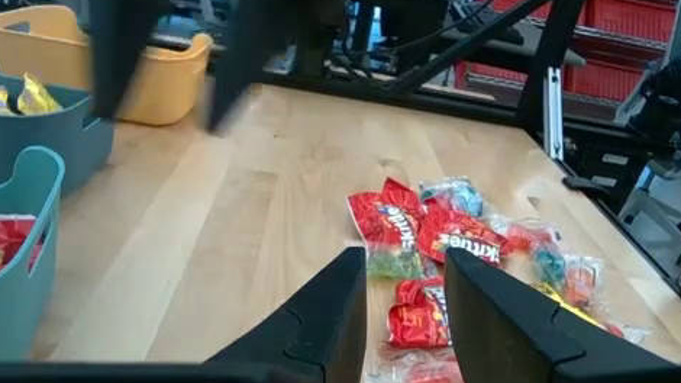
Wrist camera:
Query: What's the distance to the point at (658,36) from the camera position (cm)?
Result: Approx. 283cm.
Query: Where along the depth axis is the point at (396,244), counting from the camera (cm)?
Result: Approx. 38cm.
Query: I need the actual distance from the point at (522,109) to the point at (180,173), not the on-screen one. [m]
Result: Approx. 0.57m.
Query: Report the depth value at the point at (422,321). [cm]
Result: Approx. 31cm.
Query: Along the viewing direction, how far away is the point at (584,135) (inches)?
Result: Approx. 31in.
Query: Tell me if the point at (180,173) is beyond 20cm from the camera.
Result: Yes.
